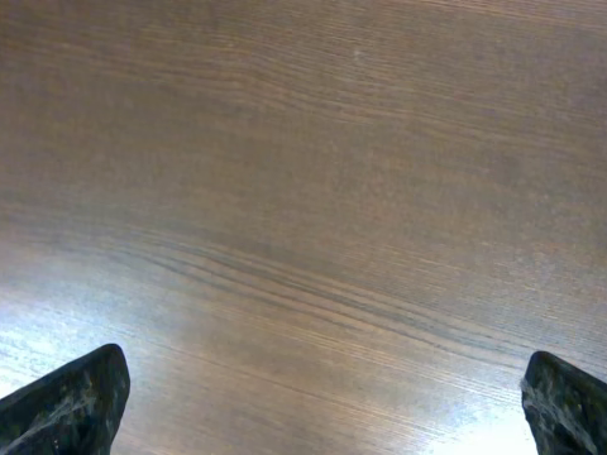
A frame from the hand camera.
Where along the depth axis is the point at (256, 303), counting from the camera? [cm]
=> 36.9 cm
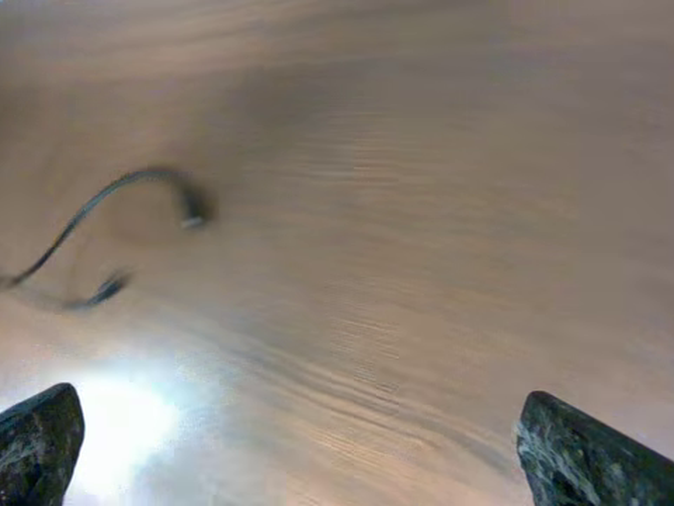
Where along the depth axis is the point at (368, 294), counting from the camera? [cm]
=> 34.5 cm
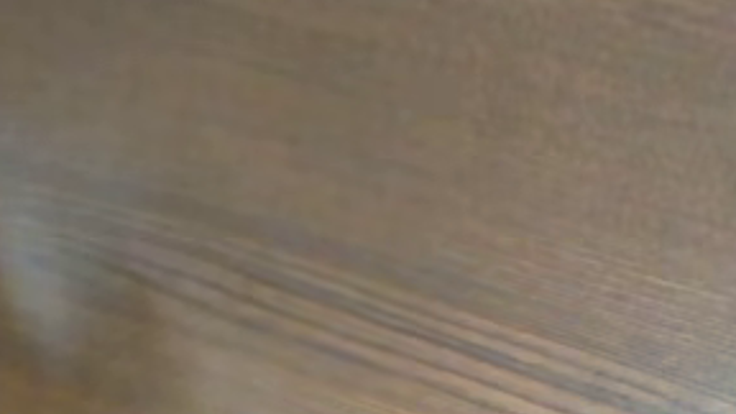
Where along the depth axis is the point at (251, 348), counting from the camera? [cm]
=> 38.1 cm
